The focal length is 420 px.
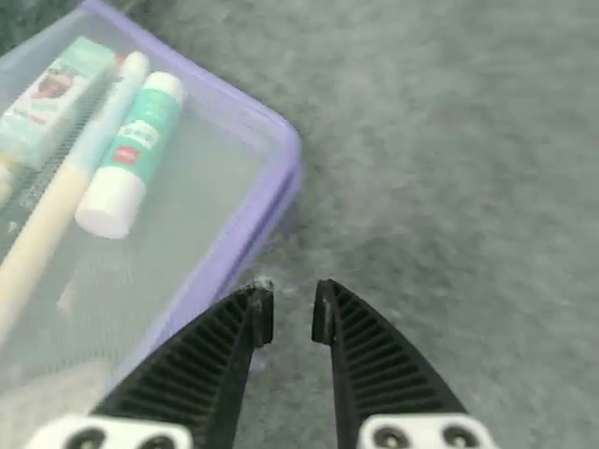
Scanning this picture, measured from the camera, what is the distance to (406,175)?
263mm

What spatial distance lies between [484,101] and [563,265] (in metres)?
0.130

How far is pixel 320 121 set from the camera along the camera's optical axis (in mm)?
247

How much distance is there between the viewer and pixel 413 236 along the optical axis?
0.878 ft

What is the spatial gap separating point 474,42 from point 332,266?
16.7 cm

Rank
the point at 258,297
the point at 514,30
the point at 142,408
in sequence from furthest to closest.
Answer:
the point at 514,30
the point at 258,297
the point at 142,408

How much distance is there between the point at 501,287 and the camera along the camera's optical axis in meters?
0.287

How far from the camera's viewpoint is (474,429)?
0.255ft

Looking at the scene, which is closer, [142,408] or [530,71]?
[142,408]

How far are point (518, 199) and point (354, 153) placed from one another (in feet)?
0.395

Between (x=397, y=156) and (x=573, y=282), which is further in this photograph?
(x=573, y=282)

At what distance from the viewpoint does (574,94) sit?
289 millimetres

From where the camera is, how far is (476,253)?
280 mm

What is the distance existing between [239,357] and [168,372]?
2.0 cm

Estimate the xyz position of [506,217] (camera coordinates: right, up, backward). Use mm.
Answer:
(133, 5, -284)

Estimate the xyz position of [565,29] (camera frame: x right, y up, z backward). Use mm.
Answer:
(172, 131, -283)

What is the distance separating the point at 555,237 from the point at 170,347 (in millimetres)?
286

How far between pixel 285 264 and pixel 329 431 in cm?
10.9

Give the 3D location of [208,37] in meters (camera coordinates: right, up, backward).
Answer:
(-0.054, 0.101, -0.228)

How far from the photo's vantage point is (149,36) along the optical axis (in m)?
0.215

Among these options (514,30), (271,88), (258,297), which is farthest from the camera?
(514,30)

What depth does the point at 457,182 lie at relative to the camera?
27.3 cm

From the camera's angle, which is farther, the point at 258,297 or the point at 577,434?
the point at 577,434
